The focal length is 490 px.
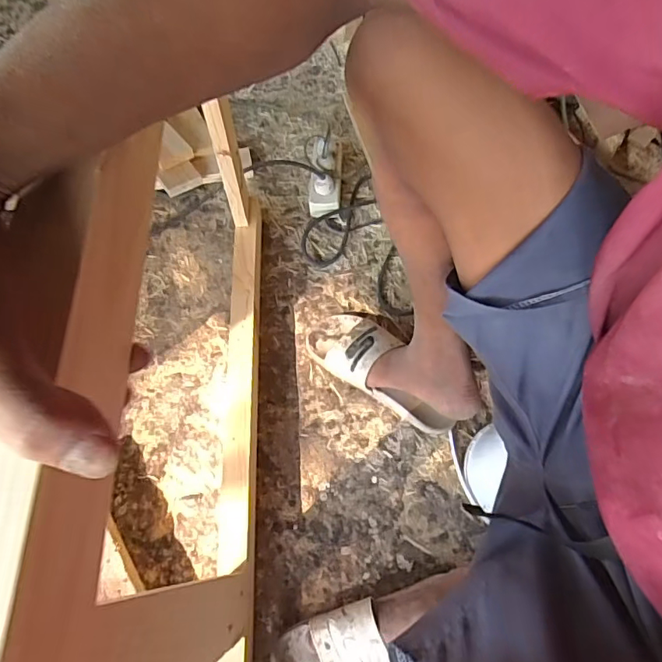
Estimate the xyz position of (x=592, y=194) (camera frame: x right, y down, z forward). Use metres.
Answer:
(0.204, -0.107, 0.369)

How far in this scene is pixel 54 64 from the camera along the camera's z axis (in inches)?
7.09

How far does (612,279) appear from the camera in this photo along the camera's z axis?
0.324m

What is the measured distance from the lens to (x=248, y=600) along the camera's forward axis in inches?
22.87

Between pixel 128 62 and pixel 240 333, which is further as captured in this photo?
pixel 240 333

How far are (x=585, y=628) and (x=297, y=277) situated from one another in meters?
0.614

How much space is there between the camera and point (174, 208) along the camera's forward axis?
2.928 ft

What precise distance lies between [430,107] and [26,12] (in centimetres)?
122.6

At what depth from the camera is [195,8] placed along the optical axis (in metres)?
0.194

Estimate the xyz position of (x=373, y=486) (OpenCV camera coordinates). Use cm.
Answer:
(6.1, 21.7, 71.6)

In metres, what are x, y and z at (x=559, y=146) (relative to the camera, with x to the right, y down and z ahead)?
(0.171, -0.139, 0.352)

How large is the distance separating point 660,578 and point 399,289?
577 millimetres

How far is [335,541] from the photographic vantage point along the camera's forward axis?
688mm

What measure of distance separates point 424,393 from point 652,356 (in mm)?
384

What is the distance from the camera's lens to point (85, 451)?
0.174 m

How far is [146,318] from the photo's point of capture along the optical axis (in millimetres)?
812

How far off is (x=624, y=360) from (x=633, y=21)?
0.653 ft

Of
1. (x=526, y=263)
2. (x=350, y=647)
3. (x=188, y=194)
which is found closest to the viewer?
(x=526, y=263)

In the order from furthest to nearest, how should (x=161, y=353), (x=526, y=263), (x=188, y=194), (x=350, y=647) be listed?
(x=188, y=194), (x=161, y=353), (x=350, y=647), (x=526, y=263)

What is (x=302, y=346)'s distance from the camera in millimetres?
793

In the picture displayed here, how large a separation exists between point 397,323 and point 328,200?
10.04 inches

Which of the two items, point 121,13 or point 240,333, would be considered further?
point 240,333
